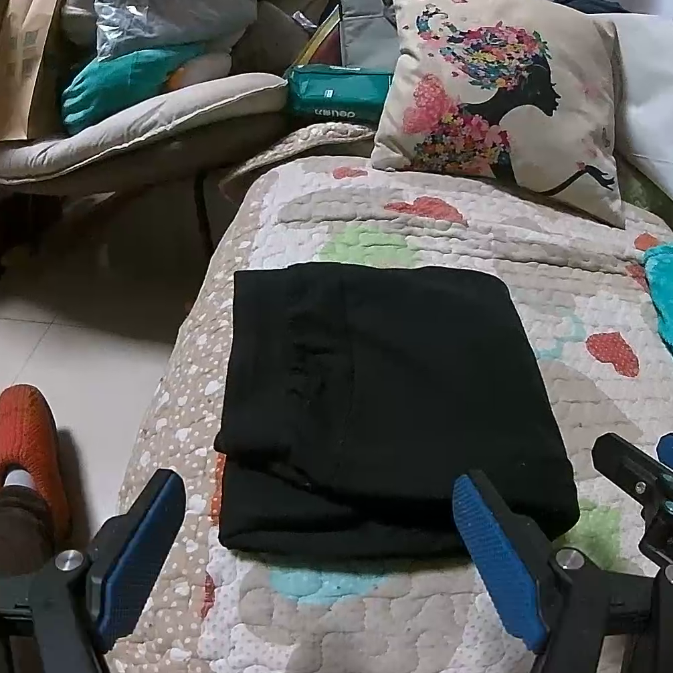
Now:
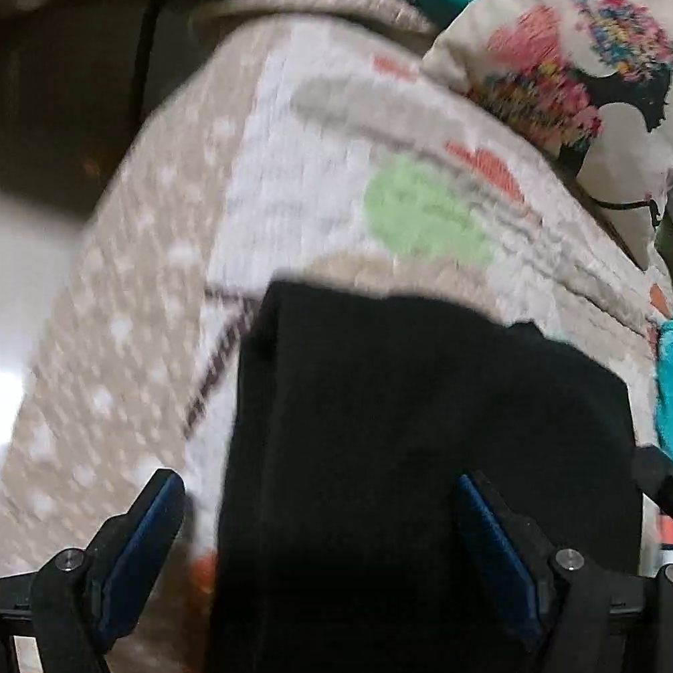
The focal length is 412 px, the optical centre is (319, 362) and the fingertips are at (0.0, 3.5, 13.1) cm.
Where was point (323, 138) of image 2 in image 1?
[297, 232]
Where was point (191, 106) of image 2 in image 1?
[228, 238]
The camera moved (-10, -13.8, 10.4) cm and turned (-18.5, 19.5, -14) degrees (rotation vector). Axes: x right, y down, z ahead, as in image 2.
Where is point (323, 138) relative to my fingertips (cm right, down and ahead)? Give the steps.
In image 1: (297, 232)
Lens distortion: large, but it mostly cancels out here
With the camera's turn undone = (297, 232) rotated by (18.5, -19.5, 14) degrees = (191, 23)
Shift in x = 191 − 323 = -132 px
Pixels from centre = 191 − 319 = -128 px
Depth = (focal length × move right − pixels from centre × move ahead) ÷ shift = (412 × (-10) − (-128) × 10.4) ÷ (-132) = (-4120 − (-1331.2)) ÷ (-132) = -2788.8 ÷ (-132) = 21.1 cm
Right of the camera ≈ 0.2 cm
Down from the camera ≈ -12.8 cm
From the fingertips = (right, down, depth) − fingertips = (0.2, -12.8, 21.1) − (0.0, 3.5, 13.1) = (0.2, -16.3, 8.0) cm
Between the fingers? no
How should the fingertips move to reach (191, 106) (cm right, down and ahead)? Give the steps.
In image 1: (228, 238)
Lens distortion: too large to triangulate
Estimated depth ≈ 22.0 cm
Right of the camera ≈ -8.3 cm
Down from the camera ≈ -16.6 cm
From the fingertips = (right, down, depth) − fingertips = (-8.3, -16.6, 22.0) − (0.0, 3.5, 13.1) = (-8.3, -20.1, 8.9) cm
Between the fingers? no
